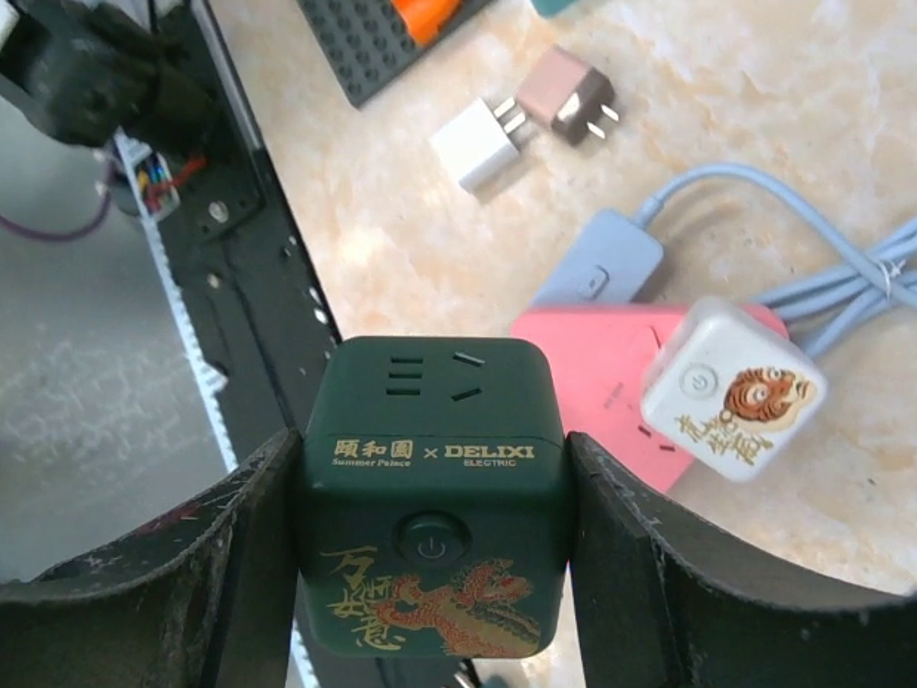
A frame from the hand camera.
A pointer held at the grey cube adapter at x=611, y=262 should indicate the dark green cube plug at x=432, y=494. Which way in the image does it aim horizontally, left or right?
Left
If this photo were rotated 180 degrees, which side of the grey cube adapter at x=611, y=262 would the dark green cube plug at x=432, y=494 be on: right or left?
Right
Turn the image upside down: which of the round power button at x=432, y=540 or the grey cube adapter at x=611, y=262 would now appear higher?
The round power button
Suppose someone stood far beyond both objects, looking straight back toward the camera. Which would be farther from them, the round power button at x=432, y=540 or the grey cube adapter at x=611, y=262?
The round power button
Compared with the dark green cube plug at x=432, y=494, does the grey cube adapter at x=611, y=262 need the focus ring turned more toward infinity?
Yes
